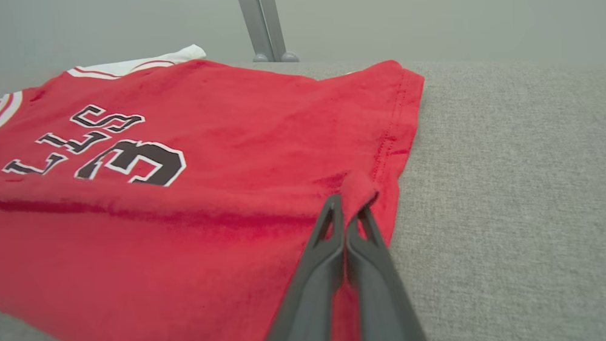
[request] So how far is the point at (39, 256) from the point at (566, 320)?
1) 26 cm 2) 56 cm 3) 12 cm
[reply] 1
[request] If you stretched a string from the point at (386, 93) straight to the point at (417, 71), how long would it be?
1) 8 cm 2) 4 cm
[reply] 1
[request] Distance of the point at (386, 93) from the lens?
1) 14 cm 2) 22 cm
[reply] 2
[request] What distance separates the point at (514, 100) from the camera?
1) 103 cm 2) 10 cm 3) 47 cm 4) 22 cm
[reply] 4
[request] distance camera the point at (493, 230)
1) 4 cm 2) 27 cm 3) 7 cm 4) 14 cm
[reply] 4
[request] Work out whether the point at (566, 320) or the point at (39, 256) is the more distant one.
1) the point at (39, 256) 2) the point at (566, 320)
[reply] 1
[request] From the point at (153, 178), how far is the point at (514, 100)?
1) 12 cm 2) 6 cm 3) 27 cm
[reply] 3
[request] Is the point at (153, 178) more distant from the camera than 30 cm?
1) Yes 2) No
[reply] 2
